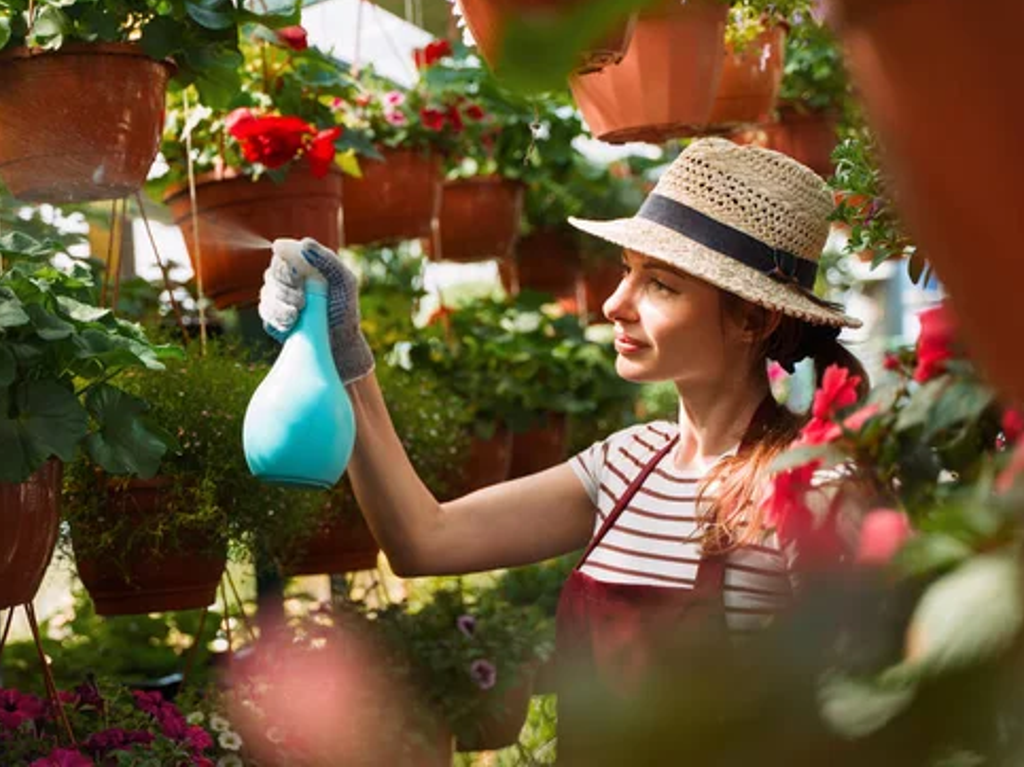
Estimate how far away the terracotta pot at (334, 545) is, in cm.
267.0
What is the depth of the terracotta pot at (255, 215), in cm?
259.4
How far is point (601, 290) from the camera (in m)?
4.234
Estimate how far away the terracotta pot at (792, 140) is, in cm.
325.4
